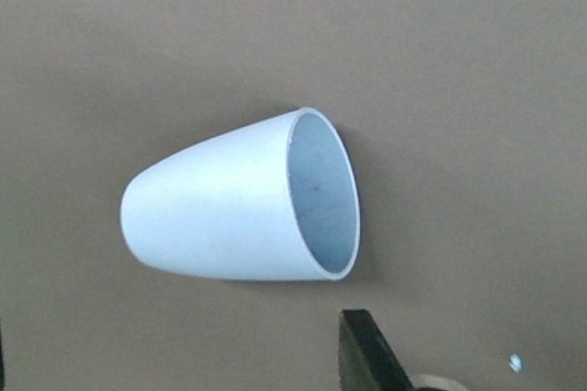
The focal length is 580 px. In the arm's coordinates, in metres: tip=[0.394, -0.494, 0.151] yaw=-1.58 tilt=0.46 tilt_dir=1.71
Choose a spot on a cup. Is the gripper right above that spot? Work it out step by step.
Cup: pixel (242, 199)
Spot straight below the gripper: (275, 250)
Gap right in the image ≈ -0.013 m
Gap up in the image ≈ 0.021 m
Image right, in the arm's axes = (cos(yaw), sin(yaw)) = (cos(-1.58), sin(-1.58)) = (-0.009, -1.000)
Image up, in the arm's axes = (-sin(yaw), cos(yaw)) = (1.000, -0.009)
Move = gap right × image right + gap up × image up = -0.013 × (-0.009, -1.000) + 0.021 × (1.000, -0.009) = (0.021, 0.013) m
Goal = tip + move = (0.394, -0.494) + (0.021, 0.013) = (0.415, -0.481) m
Length of the move = √(0.021² + 0.013²) = 0.025 m
Lined up (within 0.02 m)? 0.025 ≥ 0.02, so no
